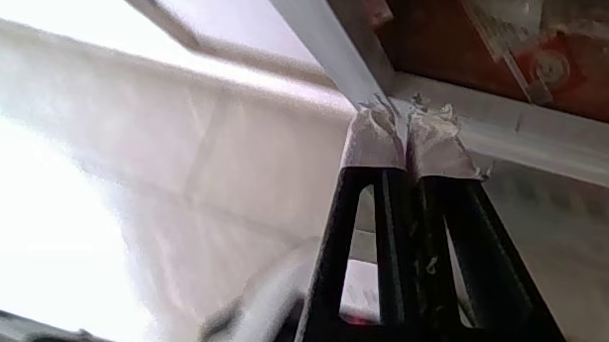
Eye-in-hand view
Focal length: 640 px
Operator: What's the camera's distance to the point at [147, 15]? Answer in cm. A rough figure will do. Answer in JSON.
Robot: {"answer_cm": 122}
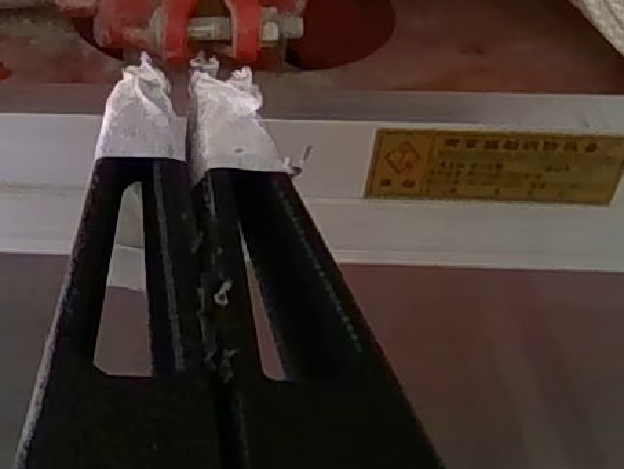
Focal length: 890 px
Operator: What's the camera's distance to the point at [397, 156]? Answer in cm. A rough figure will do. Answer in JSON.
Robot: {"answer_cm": 35}
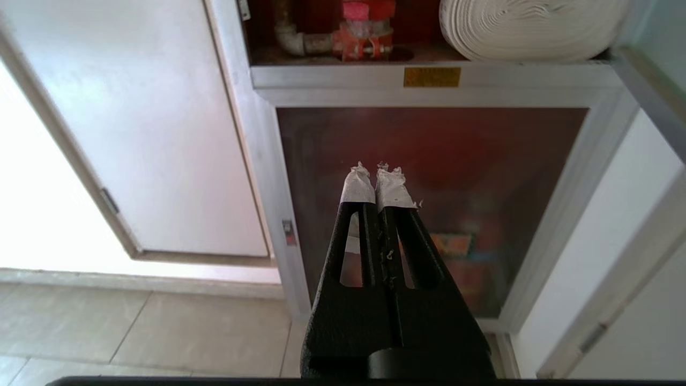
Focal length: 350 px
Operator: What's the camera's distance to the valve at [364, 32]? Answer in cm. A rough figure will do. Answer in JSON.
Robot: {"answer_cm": 59}
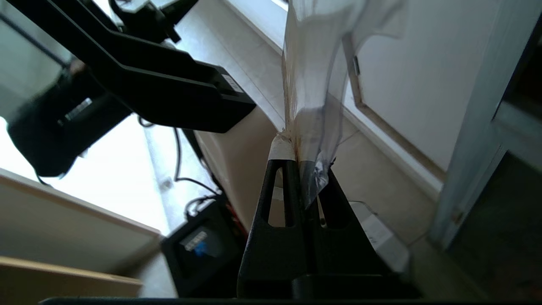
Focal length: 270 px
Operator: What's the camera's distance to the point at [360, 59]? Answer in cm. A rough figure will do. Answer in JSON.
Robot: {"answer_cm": 106}
